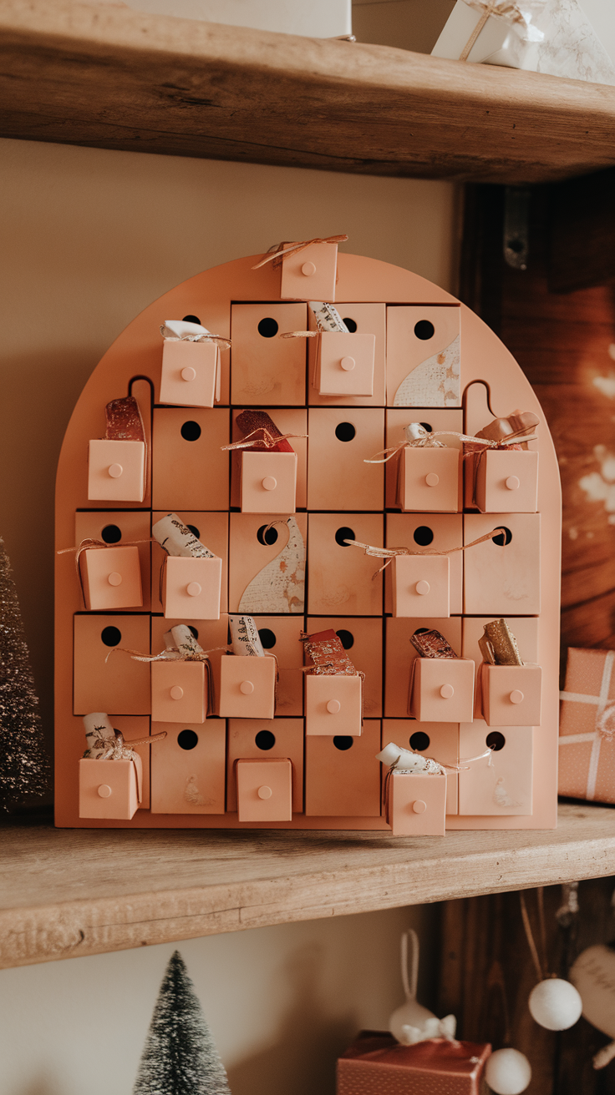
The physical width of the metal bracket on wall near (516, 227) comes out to 2 cm.
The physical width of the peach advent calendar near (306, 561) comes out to 35 cm.
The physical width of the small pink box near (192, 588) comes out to 4 cm.
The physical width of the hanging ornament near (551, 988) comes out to 3 cm.
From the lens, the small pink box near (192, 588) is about 57 cm away.
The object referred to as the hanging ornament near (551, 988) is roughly 11 cm long.
